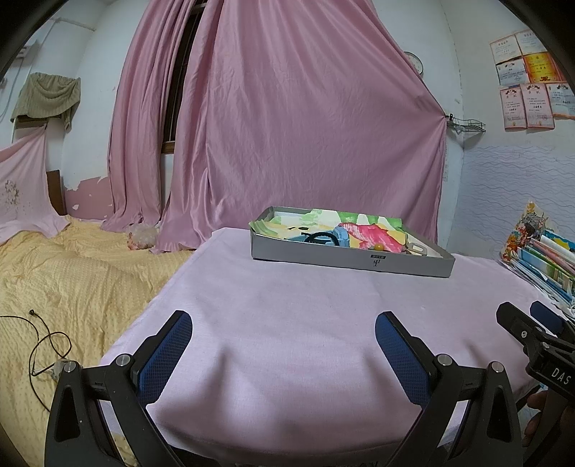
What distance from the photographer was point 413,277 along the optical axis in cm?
29.8

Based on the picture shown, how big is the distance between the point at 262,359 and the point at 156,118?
1.471 metres

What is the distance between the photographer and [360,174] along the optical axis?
1.074 metres

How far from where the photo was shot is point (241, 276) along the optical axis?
0.260 meters

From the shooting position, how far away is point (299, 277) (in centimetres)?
27.4

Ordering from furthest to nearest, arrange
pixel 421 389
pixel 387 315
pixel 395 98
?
pixel 395 98 → pixel 387 315 → pixel 421 389

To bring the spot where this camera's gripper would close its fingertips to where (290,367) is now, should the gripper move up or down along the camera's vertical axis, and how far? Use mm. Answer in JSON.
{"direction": "down", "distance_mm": 49}

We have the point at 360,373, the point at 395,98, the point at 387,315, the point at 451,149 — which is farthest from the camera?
the point at 451,149

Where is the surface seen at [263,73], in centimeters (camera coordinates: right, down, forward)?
(-11.3, -96.0, 90.8)

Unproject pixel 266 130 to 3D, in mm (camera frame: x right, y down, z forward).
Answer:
(-88, -605, 1000)

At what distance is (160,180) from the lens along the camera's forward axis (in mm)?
1247

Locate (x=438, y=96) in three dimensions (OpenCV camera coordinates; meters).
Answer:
(0.975, -0.972, 0.877)

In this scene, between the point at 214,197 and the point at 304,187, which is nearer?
the point at 214,197

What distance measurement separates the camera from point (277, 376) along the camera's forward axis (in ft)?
0.438

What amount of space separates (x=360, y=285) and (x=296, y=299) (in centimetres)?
9.3

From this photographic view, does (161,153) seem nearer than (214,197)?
No

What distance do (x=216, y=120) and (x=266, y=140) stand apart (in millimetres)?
283

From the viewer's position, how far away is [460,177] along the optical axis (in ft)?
3.631

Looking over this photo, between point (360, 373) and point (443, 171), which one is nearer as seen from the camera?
point (360, 373)

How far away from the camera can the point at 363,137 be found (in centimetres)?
101.6

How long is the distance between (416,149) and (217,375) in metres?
1.363

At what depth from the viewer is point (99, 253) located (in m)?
0.909

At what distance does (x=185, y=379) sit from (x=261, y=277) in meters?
0.158

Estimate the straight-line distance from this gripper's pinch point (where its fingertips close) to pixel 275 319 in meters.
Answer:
0.069

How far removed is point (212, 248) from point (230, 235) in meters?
0.073

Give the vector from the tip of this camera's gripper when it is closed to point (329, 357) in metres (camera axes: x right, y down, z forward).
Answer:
(0.035, 0.048, 0.023)

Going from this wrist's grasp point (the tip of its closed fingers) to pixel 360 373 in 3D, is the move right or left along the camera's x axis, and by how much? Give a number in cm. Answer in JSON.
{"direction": "right", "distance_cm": 5.6}
